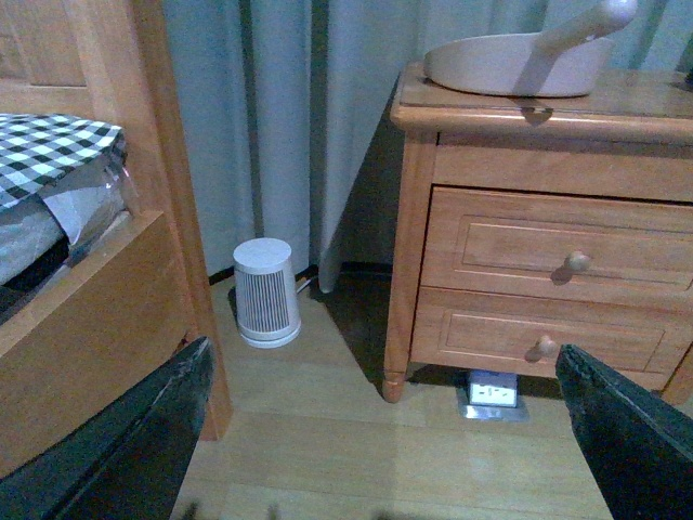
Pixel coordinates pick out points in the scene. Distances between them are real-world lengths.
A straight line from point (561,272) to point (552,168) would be 14.2 centimeters long.
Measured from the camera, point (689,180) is 47.0 centimeters away.
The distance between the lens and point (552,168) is 48.4 centimeters.
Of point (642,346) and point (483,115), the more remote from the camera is point (642,346).
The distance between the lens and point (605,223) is 50.8 centimeters.
